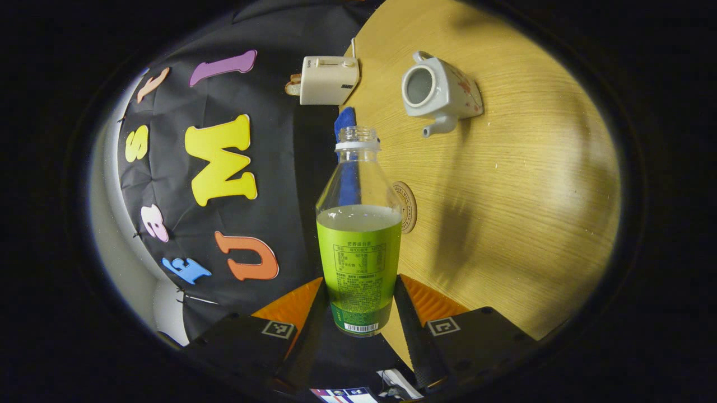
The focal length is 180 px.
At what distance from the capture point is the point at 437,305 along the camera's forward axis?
8.4cm

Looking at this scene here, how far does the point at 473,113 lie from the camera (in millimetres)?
117

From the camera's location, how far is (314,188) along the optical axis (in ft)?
2.02

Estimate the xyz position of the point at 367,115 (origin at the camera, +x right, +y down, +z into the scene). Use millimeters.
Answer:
(21, -240, 365)

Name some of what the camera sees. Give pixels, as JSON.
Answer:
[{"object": "wood-grain counter", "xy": [521, 184]}]

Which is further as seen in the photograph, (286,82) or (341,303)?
(286,82)

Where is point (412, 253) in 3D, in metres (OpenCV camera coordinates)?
(0.090, 0.088, 0.275)

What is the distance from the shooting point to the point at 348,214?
0.10m

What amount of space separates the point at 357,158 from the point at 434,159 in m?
0.14

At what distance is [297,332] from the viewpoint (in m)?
0.06

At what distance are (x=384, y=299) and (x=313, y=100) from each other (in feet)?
1.79

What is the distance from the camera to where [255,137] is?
49.3cm

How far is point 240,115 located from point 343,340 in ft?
3.68

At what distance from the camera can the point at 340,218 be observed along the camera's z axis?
97 mm

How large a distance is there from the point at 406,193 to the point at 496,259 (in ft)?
0.56

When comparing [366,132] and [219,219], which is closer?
[366,132]

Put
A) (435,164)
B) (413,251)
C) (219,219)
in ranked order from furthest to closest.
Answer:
(219,219) → (413,251) → (435,164)

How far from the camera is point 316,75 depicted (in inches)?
12.27
